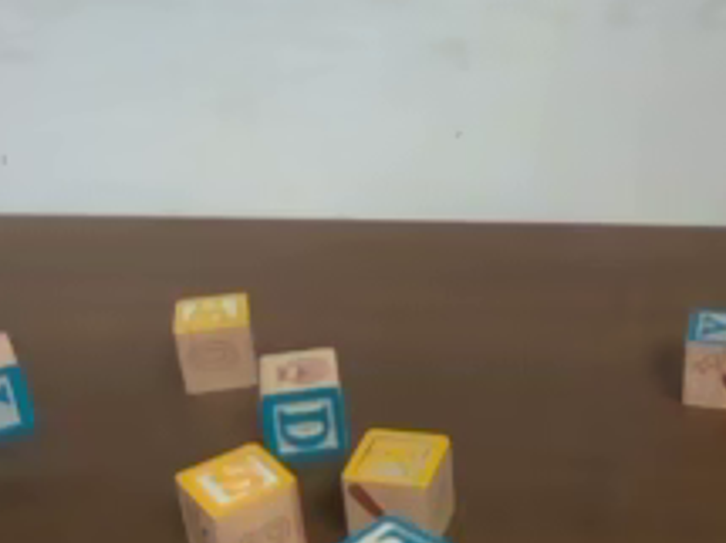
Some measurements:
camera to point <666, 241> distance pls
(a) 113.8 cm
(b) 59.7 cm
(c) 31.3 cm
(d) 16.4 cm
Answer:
b
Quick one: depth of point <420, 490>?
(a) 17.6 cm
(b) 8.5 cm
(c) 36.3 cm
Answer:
c
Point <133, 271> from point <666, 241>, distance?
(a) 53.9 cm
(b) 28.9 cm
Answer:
b
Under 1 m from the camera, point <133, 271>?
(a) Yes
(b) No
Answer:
a
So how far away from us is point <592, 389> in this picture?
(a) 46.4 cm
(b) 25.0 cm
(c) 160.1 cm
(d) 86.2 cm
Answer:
a
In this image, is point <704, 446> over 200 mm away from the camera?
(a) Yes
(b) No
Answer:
a
